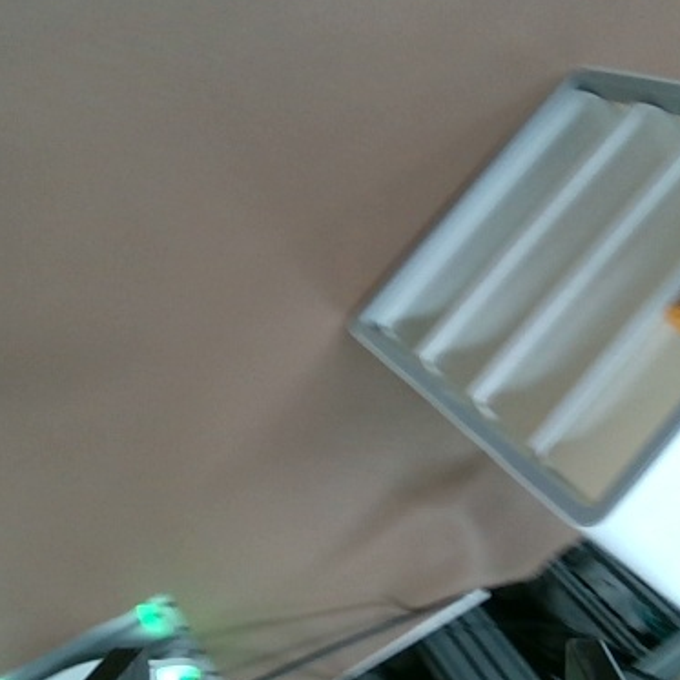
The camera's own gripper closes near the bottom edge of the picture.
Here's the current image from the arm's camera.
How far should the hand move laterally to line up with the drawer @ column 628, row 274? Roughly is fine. right 16 centimeters
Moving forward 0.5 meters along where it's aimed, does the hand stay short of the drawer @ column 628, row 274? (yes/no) no
